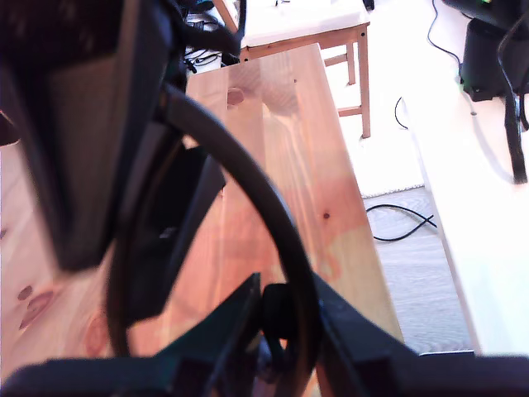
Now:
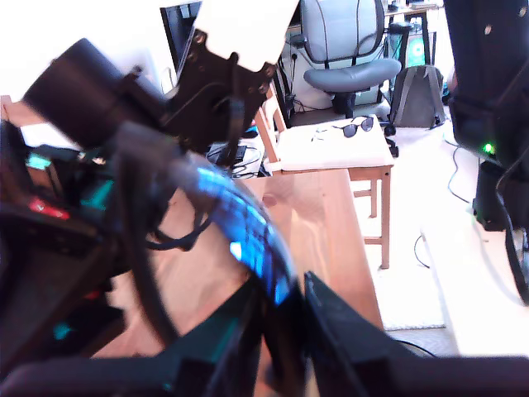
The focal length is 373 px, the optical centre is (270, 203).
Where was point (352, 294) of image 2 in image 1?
[334, 193]
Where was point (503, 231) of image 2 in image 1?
[494, 101]
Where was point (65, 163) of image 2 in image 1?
moved
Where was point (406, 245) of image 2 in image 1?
[386, 109]
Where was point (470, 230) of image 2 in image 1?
[459, 101]
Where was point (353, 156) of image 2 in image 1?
[324, 18]
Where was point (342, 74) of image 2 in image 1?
out of view
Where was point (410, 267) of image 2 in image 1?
[391, 132]
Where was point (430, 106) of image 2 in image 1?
out of view
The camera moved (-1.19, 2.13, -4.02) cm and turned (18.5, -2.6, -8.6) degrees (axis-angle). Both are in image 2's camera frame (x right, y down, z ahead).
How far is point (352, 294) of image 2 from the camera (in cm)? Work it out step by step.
Same point in image 1: (334, 193)
Lens distortion: small
Corrected for the turn = (334, 193) rotated by (-18.5, 2.6, 8.6) degrees = (347, 329)
Shift in y = 329 - 294 = 35 px
Pixels from centre = 329 - 203 = 126 px
Depth = (focal length * move down - pixels from centre * move ahead) / shift = (373 * 2.13 - 126 * (-4.02)) / 35 = (794.49 - (-506.52)) / 35 = 1301.01 / 35 = 37.2 cm
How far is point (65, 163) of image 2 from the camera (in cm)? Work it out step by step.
Same point in image 1: it moved, so can't triangulate
Depth by eye ~ 17.8 cm
